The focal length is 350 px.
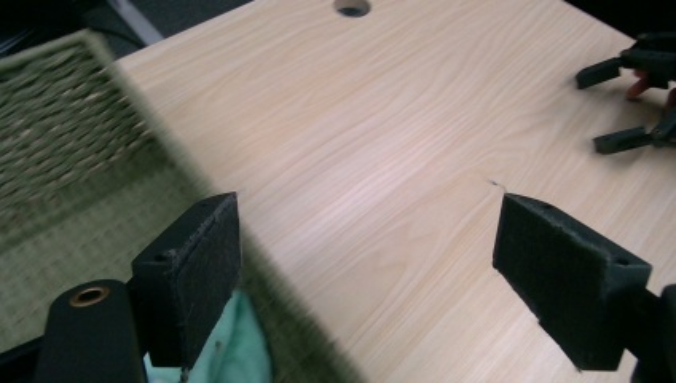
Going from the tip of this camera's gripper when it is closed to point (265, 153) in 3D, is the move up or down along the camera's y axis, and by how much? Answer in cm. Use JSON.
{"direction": "up", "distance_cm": 4.3}

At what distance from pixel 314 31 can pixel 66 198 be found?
31.3 cm

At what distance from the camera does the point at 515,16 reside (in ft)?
1.508

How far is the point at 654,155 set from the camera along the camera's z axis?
0.358 m

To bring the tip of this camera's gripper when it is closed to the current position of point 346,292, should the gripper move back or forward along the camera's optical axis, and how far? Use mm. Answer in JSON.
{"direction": "forward", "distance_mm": 156}

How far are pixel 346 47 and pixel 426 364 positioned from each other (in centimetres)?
34.1

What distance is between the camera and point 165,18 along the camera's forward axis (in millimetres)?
1446

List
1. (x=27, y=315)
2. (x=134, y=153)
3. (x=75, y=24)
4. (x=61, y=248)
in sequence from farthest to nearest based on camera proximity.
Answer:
1. (x=75, y=24)
2. (x=134, y=153)
3. (x=61, y=248)
4. (x=27, y=315)

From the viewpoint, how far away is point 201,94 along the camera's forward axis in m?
0.361

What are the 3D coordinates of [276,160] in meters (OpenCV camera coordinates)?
(-0.058, -0.029, 0.325)

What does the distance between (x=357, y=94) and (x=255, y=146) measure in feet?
0.405

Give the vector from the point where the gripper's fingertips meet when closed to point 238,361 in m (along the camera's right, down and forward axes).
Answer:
(-0.075, 0.103, 0.111)

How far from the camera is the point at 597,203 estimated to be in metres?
0.325

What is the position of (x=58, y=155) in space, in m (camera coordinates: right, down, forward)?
(-0.222, -0.029, 0.271)

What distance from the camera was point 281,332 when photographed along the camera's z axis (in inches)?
9.83

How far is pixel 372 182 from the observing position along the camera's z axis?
31.9 centimetres

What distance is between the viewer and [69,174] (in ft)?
0.947

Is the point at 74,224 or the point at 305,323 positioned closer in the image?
the point at 305,323

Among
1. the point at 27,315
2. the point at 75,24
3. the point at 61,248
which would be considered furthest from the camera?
the point at 75,24

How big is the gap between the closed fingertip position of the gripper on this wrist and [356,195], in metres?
0.198

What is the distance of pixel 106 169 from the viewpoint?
0.304 m

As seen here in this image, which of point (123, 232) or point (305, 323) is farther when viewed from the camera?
point (123, 232)

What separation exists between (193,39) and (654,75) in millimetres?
509

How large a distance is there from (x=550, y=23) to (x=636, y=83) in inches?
5.35

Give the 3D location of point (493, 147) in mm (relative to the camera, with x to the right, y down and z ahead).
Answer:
(157, -45, 349)

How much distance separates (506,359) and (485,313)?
34mm
